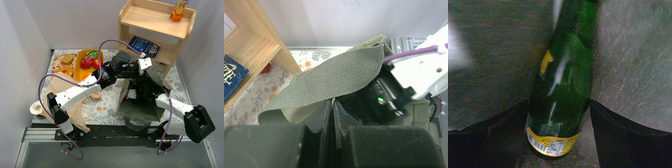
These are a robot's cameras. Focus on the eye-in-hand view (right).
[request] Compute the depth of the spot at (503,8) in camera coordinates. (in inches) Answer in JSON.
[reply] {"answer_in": 4.5}
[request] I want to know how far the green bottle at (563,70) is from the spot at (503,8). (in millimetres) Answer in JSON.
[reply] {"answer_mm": 72}
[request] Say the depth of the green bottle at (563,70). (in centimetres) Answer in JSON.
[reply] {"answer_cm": 11.7}
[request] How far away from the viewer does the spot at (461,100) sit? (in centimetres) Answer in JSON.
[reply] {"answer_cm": 13.0}
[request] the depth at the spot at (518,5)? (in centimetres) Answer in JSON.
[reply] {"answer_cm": 11.8}
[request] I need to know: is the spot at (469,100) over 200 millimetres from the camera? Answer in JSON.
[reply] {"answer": false}
